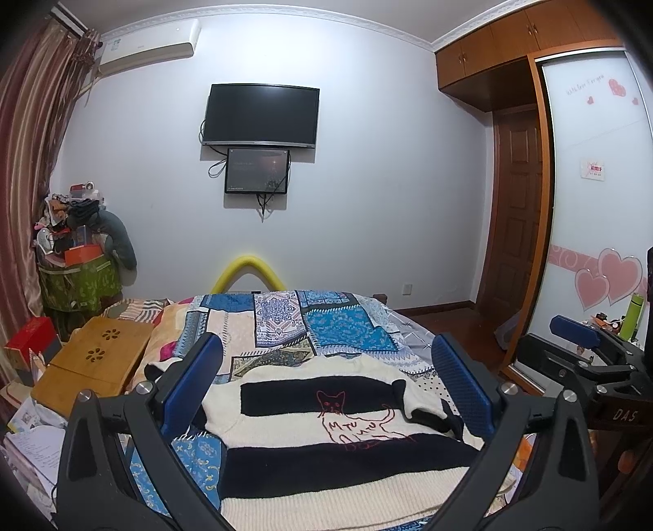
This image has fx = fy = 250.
**Work out how far the wall-mounted TV @ column 261, row 114 is from the camera's viewpoint. Answer in metres.**
1.35 meters

**Work out how far point column 320, row 464 is from the camera's viewpoint. Answer in metres.**
0.24 meters

**Work out how far the patchwork bedspread @ column 286, row 327 is from the camera's viewpoint. Answer in metres.**
0.81 meters

**Work out how far point column 389, row 474 is from the camera's viewpoint. Answer in metres.**
0.22 meters

**Work out how far the cream-and-navy cat sweater @ column 327, row 433 is from the camera's viewpoint. Answer in metres.**
0.33 meters

